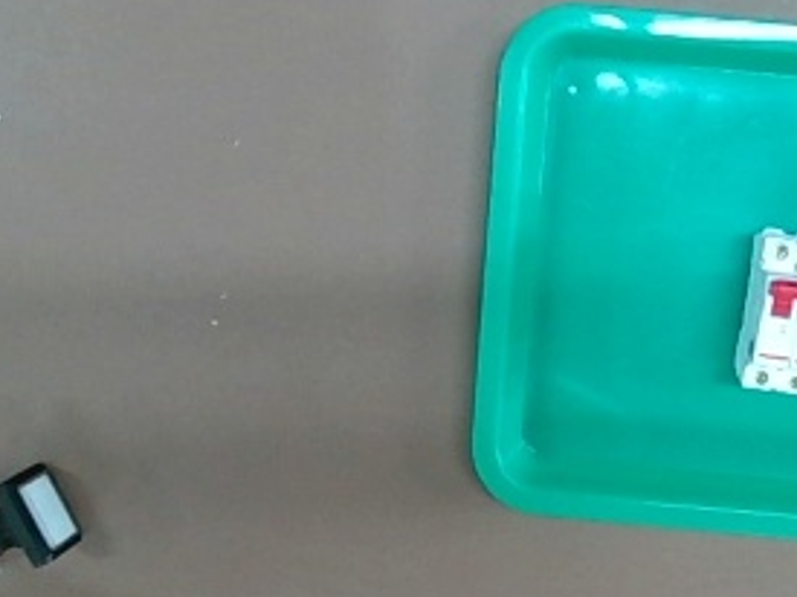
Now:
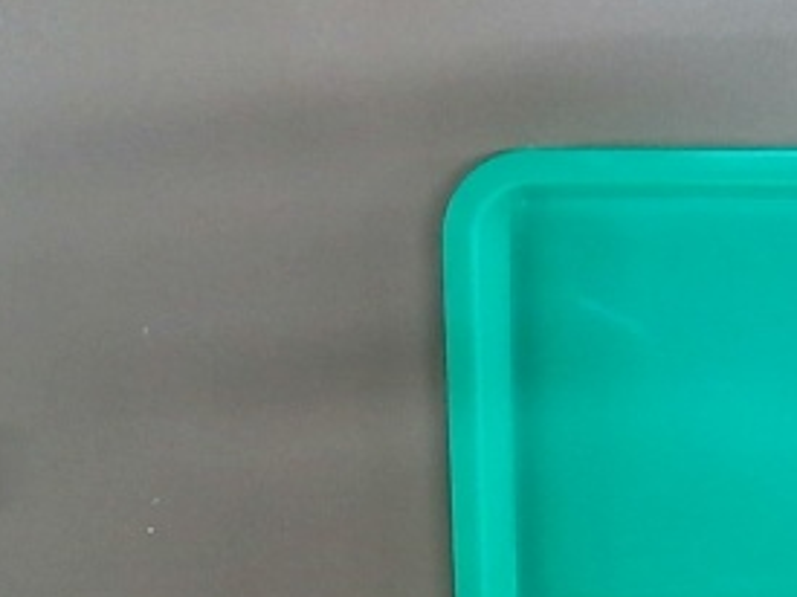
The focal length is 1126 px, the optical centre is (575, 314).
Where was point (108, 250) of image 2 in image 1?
[215, 72]
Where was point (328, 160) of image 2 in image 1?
[409, 11]
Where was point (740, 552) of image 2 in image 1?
[717, 379]
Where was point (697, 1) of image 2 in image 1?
out of view
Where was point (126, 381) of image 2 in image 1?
[213, 186]
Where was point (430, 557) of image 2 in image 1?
[453, 364]
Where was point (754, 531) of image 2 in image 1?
[731, 361]
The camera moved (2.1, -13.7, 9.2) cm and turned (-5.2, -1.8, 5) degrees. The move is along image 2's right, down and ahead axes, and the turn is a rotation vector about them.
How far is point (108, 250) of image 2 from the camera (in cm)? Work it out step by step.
Same point in image 1: (215, 72)
Lens distortion: small
Corrected for the turn = (215, 72) rotated by (5.2, 1.8, -5) degrees = (222, -3)
Disparity in y = -3 - 250 = -253 px
Pixels from centre = -3 - 314 = -317 px
Depth = (focal length * move down - pixels from centre * move ahead) / disparity = (1126 * (-13.7) - (-317) * 9.2) / (-253) = (-15426.2 - (-2916.4)) / (-253) = -12509.8 / (-253) = 49.4 cm
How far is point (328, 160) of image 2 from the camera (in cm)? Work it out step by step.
Same point in image 1: (409, 11)
Lens distortion: small
Corrected for the turn = (409, 11) rotated by (5.2, 1.8, -5) degrees = (410, -85)
Disparity in y = -85 - 160 = -245 px
Pixels from centre = -85 - 314 = -399 px
Depth = (focal length * move down - pixels from centre * move ahead) / disparity = (1126 * (-13.7) - (-399) * 9.2) / (-245) = (-15426.2 - (-3670.8)) / (-245) = -11755.4 / (-245) = 48.0 cm
